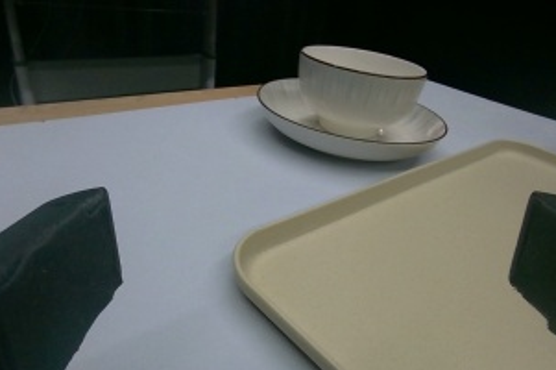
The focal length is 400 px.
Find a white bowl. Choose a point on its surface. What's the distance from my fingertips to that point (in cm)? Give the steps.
Where the fingertips would meet: pixel (304, 204), depth ≈ 10.8 cm
White bowl: pixel (361, 86), depth ≈ 32.0 cm
Forward = object depth - fingertip depth = 32.0 - 10.8 = 21.2 cm
Right of the fingertips ≈ 5.5 cm
Down from the fingertips ≈ -10.4 cm
Distance = √(forward² + right² + down²) = √(21.2² + 5.5² + (-10.4)²) = 24.2 cm
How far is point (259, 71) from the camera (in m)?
2.225
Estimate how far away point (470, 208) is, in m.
0.304
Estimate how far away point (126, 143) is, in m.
0.321
